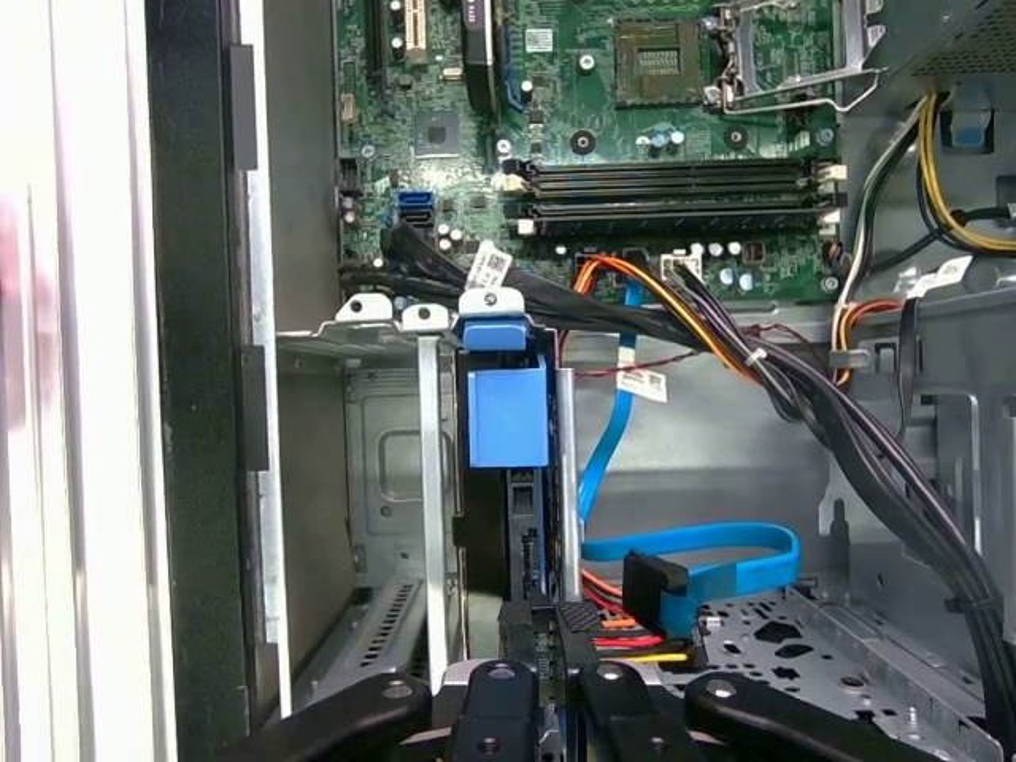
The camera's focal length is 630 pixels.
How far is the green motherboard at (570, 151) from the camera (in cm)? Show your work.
Real size ≈ 24.2 cm
Endpoints: (340, 151), (835, 151)
Size in the image = 835 - 340 = 495 px
Depth = focal length * real size / size in the image = 630 * 24.2 / 495 = 30.8 cm
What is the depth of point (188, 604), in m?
0.154
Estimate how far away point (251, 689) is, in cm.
15.7
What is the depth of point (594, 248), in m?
0.287
